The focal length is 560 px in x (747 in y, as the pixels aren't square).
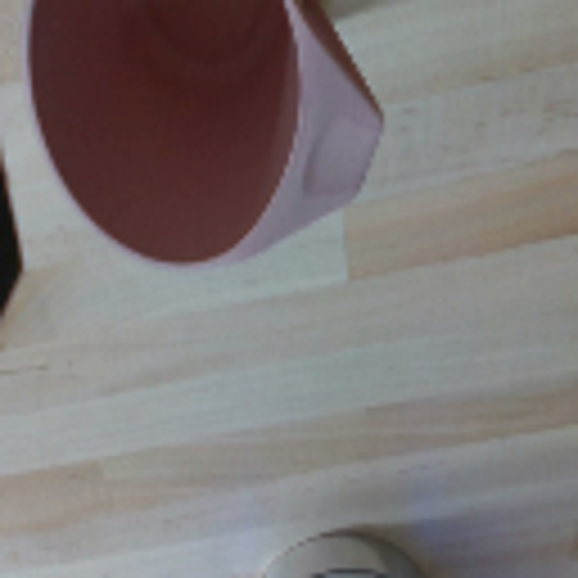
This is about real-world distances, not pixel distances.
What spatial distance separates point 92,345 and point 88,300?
2.2 centimetres

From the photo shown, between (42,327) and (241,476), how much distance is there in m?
0.14

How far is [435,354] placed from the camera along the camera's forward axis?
0.32m

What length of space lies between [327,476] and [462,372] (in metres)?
0.10

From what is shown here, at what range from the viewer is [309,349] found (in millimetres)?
313

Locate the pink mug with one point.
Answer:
[191, 124]

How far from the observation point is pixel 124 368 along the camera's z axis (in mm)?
316

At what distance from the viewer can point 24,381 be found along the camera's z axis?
318mm

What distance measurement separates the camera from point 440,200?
276 millimetres

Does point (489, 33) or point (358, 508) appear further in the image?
point (358, 508)

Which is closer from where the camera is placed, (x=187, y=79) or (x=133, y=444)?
(x=187, y=79)

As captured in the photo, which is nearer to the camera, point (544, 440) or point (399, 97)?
point (399, 97)

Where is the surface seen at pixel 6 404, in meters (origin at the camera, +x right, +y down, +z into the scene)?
(-0.164, 0.050, 0.325)

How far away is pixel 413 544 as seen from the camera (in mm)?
383

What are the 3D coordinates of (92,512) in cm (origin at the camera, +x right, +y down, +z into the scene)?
(-12.8, 11.0, 36.6)

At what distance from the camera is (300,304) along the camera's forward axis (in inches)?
11.80

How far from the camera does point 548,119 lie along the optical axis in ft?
0.85

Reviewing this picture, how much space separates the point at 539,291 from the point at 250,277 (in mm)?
153
